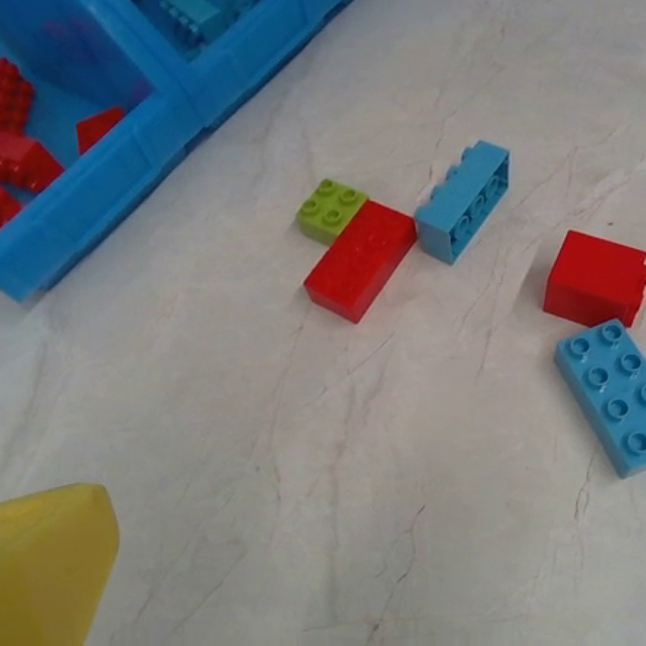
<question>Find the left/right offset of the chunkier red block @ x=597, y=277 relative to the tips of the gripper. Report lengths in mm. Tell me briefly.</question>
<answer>It comes to 93 mm right.</answer>
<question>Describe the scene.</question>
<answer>A few red, light blue and lime green toy bricks lie scattered on a pale, veined surface. A blue compartmented tray at the top left holds more bricks. Part of a yellow gripper finger shows at the lower left.</answer>
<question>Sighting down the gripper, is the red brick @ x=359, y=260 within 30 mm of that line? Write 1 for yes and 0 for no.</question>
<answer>0</answer>
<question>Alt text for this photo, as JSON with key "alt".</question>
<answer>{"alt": "Red, blue and green toy bricks on a pale marbled surface beside a blue divided tray"}</answer>
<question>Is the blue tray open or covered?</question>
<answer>Open at the top</answer>
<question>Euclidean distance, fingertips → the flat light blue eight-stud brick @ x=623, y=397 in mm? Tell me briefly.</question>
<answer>Something like 181 mm.</answer>
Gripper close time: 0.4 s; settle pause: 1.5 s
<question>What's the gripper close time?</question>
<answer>0.4 s</answer>
